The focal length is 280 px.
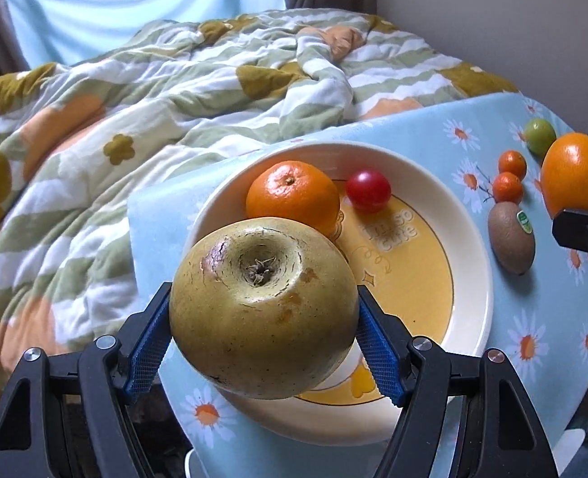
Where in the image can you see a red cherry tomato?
[368, 191]

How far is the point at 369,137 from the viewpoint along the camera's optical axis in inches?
10.17

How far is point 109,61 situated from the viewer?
0.483 meters

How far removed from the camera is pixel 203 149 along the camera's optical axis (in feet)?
1.525

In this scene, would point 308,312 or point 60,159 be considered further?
point 60,159

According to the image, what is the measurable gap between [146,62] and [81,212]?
0.455m

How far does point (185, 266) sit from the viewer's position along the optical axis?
3.33 inches

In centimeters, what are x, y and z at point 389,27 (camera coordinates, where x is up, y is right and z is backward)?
(81.5, 40.7, -81.9)

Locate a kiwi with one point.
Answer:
[511, 238]

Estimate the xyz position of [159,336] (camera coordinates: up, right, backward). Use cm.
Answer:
(-3.4, -4.5, -8.3)

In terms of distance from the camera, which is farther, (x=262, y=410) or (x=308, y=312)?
(x=262, y=410)

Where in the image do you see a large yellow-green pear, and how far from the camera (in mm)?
(262,307), 72 mm

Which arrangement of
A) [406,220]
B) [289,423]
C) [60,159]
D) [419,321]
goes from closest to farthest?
1. [289,423]
2. [419,321]
3. [406,220]
4. [60,159]

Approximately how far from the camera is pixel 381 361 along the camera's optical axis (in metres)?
0.082

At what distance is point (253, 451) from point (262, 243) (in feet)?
0.449

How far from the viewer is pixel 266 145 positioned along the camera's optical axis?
1.543ft

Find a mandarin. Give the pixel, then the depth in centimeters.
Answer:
[291, 198], 15.6 centimeters

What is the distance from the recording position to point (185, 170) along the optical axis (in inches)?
16.44

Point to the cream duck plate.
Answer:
[469,255]

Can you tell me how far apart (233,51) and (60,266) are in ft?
2.482

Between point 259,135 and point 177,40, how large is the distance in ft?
1.912

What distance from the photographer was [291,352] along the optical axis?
0.073m
